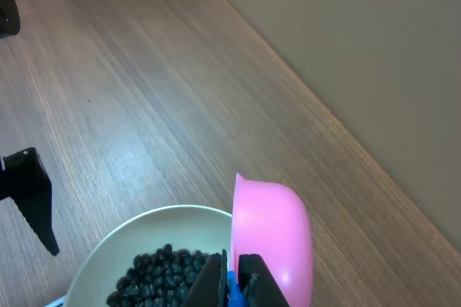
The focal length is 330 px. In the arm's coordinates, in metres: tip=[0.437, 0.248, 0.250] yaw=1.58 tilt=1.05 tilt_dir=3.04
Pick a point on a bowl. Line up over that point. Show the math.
Bowl: pixel (95, 262)
Spot straight below the gripper: below the image
Gap right in the image ≈ -0.077 m
Gap up in the image ≈ 0.045 m
Image right, in the arm's axes = (cos(yaw), sin(yaw)) = (cos(1.58), sin(1.58)) = (-0.009, 1.000)
Image up, in the arm's axes = (-sin(yaw), cos(yaw)) = (-1.000, -0.009)
Move = gap right × image right + gap up × image up = -0.077 × (-0.009, 1.000) + 0.045 × (-1.000, -0.009) = (-0.044, -0.077) m
Goal = tip + move = (0.437, 0.248) + (-0.044, -0.077) = (0.393, 0.171) m
Distance to move = √((-0.044)² + (-0.077)²) = 0.089 m
Lined up before moving (within 0.02 m)? 0.089 ≥ 0.02, so no
